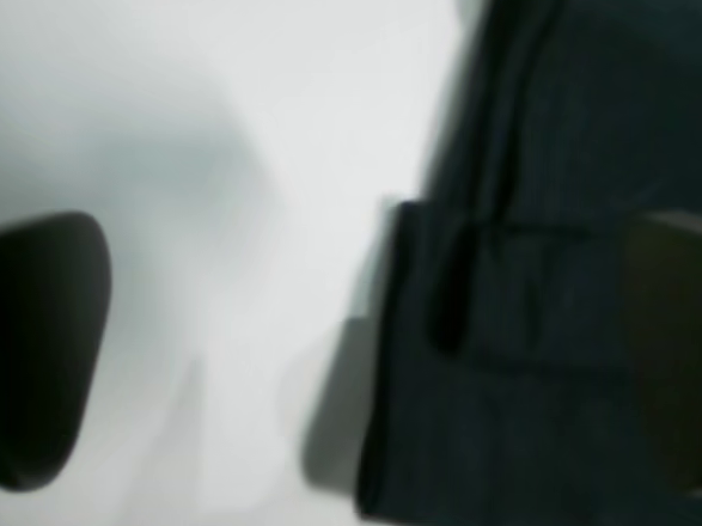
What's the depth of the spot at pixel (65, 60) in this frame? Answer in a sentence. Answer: The spot at pixel (65, 60) is at a depth of 21.1 centimeters.
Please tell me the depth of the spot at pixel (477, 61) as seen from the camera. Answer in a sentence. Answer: In camera coordinates, the spot at pixel (477, 61) has a depth of 21.6 centimeters.
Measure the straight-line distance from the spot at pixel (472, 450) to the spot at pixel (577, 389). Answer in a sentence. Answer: The distance separating the spot at pixel (472, 450) and the spot at pixel (577, 389) is roughly 3.7 centimeters.
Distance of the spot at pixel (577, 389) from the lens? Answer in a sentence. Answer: The spot at pixel (577, 389) is at a depth of 19.9 centimeters.
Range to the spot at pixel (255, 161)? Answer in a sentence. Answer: The z-distance from the camera to the spot at pixel (255, 161) is 21.0 centimeters.
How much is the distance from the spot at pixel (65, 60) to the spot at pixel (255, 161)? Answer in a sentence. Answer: The vector from the spot at pixel (65, 60) to the spot at pixel (255, 161) has a length of 6.9 centimeters.
